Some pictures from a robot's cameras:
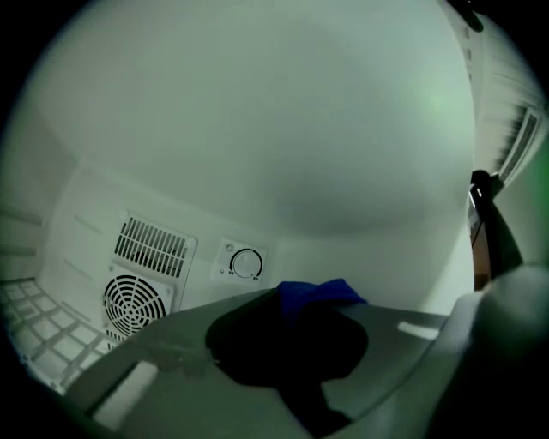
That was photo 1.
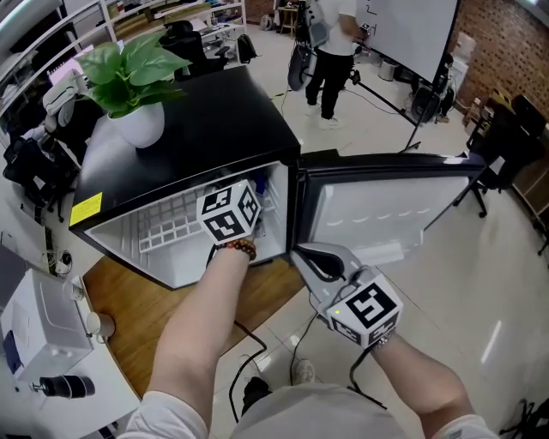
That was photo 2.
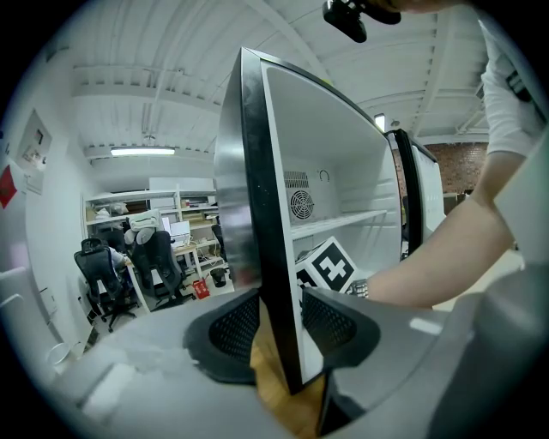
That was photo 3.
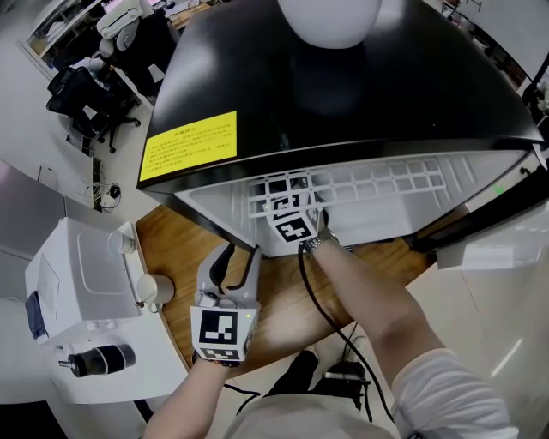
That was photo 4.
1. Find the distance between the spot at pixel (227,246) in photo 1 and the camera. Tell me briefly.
15.7 centimeters.
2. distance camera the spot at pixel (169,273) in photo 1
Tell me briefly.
About 11.6 centimeters.
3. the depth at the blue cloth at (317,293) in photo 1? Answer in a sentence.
The depth is 7.1 centimeters.
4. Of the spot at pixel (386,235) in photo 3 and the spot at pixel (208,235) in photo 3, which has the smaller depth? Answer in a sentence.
It looks like the spot at pixel (386,235) in photo 3 is nearer.
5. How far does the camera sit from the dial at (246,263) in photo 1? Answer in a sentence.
I'd estimate 16.5 centimeters.
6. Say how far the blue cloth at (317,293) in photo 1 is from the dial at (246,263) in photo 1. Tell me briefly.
About 11.6 centimeters, straight-line.
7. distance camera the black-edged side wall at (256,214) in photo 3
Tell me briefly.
Close to 9.8 centimeters.
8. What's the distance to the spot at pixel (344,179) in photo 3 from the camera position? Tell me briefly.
Looks like 40.4 centimeters.
